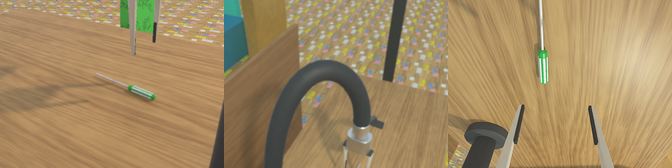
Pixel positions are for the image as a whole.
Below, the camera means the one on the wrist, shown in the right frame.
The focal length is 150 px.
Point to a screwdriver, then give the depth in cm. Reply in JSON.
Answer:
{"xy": [542, 51], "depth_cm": 19.2}

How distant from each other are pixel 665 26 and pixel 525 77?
7.66 inches

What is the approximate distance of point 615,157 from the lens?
435mm

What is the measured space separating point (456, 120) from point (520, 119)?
26.0 centimetres

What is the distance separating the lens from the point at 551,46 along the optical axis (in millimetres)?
198

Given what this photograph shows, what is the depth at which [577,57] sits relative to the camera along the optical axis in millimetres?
209

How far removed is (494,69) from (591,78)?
0.481 feet

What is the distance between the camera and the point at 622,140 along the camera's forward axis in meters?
0.365

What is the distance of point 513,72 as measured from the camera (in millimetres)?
228

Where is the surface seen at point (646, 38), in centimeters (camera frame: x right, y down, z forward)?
(10.7, -5.7, 18.9)

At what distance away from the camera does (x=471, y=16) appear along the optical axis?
174 mm

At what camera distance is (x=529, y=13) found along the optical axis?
0.559 feet

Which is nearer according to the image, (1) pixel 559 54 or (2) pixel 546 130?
(1) pixel 559 54

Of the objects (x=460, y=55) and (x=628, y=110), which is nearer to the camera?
(x=460, y=55)

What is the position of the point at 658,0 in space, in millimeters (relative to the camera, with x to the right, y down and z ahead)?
(104, -88, 160)

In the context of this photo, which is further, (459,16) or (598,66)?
(598,66)

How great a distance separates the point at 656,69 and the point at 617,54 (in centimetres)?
6.8

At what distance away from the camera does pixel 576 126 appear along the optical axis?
0.327 meters
